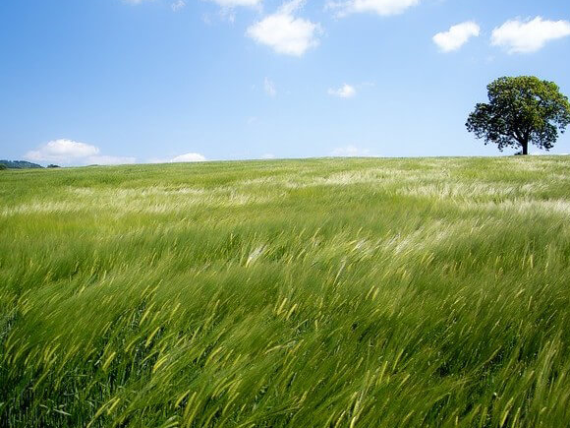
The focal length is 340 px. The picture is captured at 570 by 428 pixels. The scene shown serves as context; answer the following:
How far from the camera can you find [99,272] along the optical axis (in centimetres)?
162

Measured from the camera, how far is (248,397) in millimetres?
766

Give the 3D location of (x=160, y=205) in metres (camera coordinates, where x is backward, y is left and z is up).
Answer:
(-4.31, 1.51, 0.11)

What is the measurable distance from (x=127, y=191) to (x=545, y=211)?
23.8ft

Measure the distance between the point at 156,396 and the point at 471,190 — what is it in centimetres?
532

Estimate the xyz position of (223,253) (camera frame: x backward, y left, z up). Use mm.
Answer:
(-2098, 365, -240)

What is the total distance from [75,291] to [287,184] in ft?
20.8

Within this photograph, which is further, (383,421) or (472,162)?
(472,162)

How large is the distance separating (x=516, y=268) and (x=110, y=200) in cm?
537

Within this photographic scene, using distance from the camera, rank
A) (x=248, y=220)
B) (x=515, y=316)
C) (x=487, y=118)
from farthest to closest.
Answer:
(x=487, y=118)
(x=248, y=220)
(x=515, y=316)

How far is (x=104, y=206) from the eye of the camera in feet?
14.7

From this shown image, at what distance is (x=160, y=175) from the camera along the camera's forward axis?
17138 millimetres

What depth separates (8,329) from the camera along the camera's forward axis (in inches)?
40.1

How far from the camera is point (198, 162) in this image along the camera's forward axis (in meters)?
46.7

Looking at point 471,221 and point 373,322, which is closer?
point 373,322

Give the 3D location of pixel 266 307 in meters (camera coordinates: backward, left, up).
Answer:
(-1.11, 0.05, -0.31)

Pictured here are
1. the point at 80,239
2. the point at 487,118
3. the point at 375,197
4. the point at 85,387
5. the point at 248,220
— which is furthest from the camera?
the point at 487,118

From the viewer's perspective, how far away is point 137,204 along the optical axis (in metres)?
4.58

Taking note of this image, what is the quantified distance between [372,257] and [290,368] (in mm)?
1028

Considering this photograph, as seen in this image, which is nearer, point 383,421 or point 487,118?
point 383,421

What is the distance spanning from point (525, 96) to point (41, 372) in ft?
189

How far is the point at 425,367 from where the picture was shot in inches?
34.4

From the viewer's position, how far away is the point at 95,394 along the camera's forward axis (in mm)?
839
